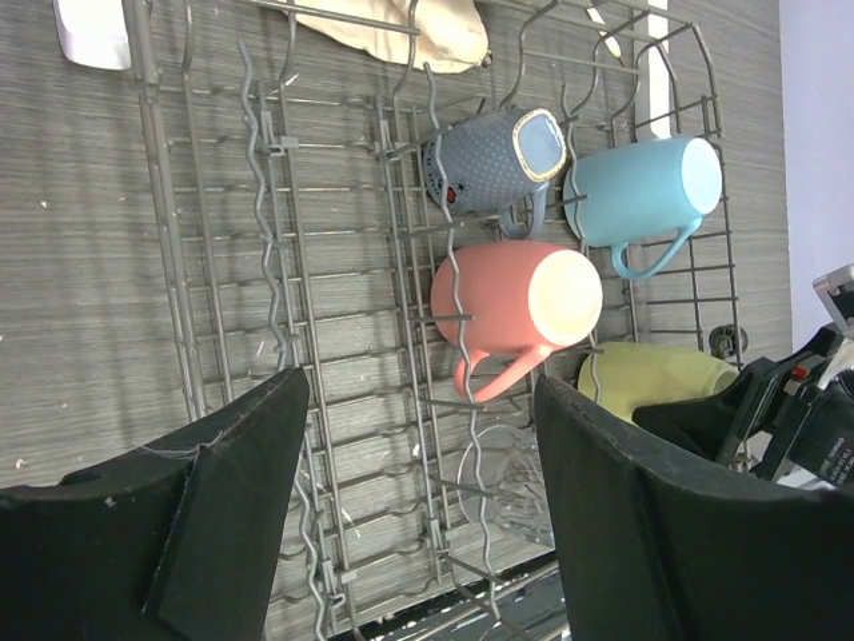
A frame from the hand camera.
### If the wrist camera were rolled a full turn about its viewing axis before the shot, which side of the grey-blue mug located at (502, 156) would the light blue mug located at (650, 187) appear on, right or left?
right

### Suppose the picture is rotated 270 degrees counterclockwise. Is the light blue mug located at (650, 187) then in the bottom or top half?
bottom

